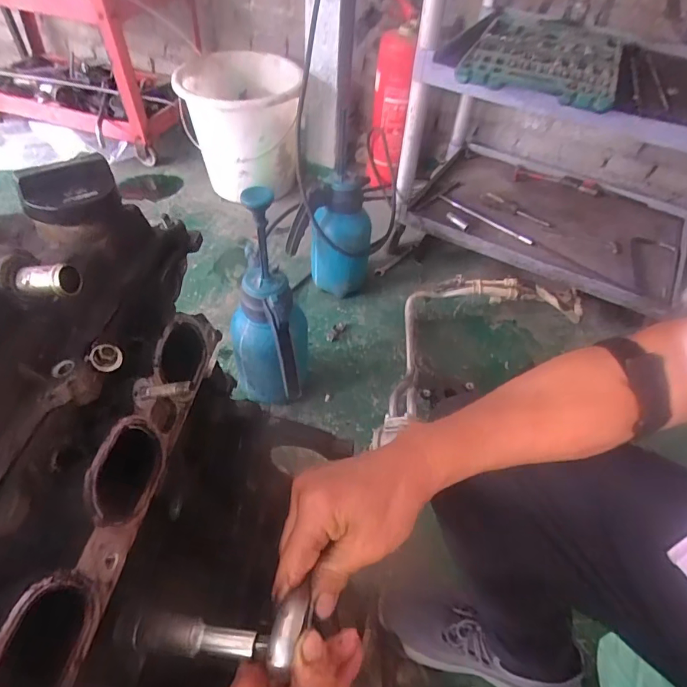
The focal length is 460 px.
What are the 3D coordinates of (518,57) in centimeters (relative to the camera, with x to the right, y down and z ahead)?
(33.6, -54.9, 88.4)

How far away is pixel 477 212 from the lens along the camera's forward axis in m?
1.17

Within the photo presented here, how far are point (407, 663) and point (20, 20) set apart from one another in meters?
1.94

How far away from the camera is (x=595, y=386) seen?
33.4 cm

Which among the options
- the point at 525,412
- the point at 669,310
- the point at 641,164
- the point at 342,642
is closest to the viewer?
the point at 342,642

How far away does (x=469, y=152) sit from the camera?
4.459 feet

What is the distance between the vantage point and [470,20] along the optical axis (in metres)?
1.36

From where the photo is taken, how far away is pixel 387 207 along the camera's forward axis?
1389 millimetres

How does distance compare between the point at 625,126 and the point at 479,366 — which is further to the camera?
the point at 479,366

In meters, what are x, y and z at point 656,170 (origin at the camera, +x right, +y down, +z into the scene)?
(0.891, -0.493, 1.310)

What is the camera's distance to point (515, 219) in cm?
114.9

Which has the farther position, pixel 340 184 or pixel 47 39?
pixel 47 39

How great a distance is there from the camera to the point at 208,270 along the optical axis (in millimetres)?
1125

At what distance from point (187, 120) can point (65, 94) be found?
0.52m

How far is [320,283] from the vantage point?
106.3cm

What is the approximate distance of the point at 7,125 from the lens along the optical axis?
53.30 inches

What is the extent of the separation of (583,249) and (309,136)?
832 mm

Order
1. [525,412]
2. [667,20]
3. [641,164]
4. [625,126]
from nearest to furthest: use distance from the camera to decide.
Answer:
[525,412] < [625,126] < [667,20] < [641,164]

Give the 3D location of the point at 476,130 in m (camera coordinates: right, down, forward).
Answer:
(0.410, -0.658, 1.419)

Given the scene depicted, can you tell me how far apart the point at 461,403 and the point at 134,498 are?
632 mm

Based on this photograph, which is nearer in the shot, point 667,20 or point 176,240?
point 176,240

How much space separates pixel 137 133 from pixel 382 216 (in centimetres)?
72.7

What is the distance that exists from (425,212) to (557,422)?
3.027 ft
